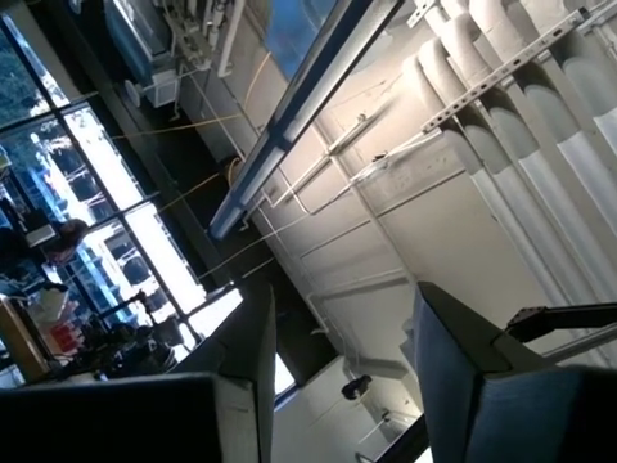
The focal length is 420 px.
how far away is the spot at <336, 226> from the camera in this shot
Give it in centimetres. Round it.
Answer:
Approx. 379 cm.
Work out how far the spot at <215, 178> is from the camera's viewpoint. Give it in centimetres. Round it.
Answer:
Approx. 477 cm.
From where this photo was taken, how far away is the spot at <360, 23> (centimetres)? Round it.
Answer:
Approx. 142 cm.
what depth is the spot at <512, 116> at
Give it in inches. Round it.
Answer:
Approx. 62 in.
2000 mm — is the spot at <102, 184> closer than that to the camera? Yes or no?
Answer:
No.
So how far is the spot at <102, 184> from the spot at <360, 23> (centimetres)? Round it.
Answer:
Approx. 363 cm.
